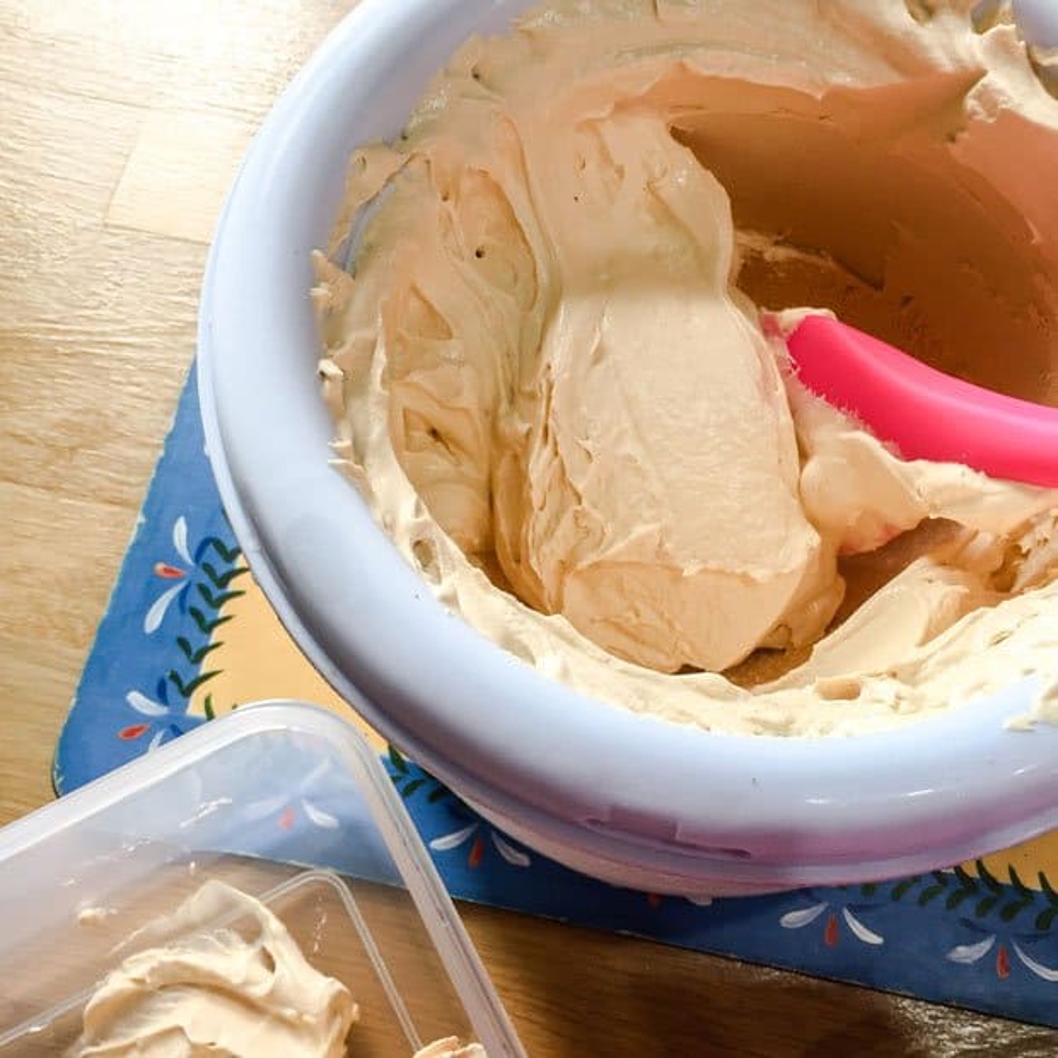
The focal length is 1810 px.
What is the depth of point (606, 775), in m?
0.331
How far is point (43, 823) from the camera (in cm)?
43.7
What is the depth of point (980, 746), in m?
0.335
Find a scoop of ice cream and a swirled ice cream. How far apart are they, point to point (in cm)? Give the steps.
Scoop of ice cream: at (652, 420), depth ≈ 39.6 cm
Swirled ice cream: at (219, 990), depth ≈ 42.6 cm
Gap across the image ≈ 16.6 cm
Depth gap = 42.6 - 39.6 = 3.0 cm
Distance = √(gap across the image² + depth gap²) = √(16.6² + 3.0²) = 16.9 cm
